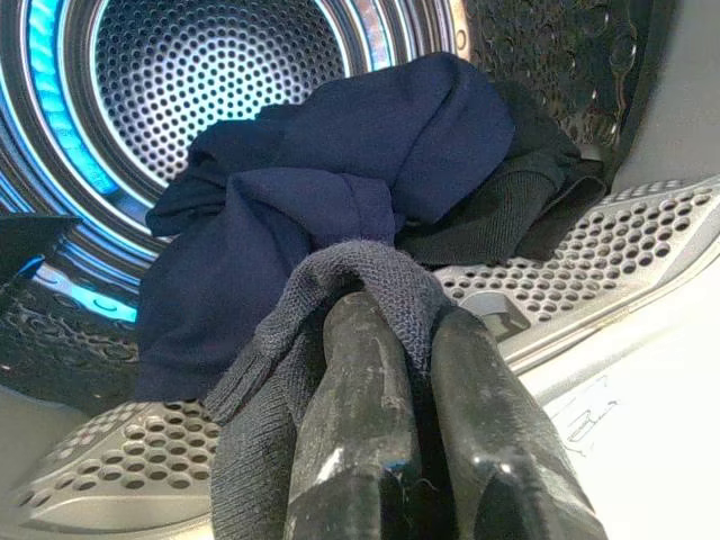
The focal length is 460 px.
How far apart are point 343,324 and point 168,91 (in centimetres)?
61.1

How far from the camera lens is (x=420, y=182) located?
0.721 ft

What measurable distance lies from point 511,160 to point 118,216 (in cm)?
51.5

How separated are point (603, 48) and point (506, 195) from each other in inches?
7.92

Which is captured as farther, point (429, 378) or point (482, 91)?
point (482, 91)

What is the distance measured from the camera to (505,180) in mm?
229

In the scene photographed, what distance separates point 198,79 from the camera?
596mm

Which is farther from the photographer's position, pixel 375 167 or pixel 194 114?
pixel 194 114

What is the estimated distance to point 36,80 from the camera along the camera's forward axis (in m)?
0.514

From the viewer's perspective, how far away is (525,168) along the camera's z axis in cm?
23.4

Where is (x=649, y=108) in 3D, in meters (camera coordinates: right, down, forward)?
(0.160, -0.087, 0.253)

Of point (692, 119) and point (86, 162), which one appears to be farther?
point (86, 162)

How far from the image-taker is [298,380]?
9.8 centimetres

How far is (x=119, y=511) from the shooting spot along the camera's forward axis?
15.5 cm

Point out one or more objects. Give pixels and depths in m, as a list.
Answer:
- washing machine drum (191, 101): 0.600 m
- navy garment (327, 180): 0.196 m

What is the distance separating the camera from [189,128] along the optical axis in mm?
606

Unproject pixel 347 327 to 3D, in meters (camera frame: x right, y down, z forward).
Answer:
(-0.003, 0.011, 0.078)

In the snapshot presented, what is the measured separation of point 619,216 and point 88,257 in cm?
57.3
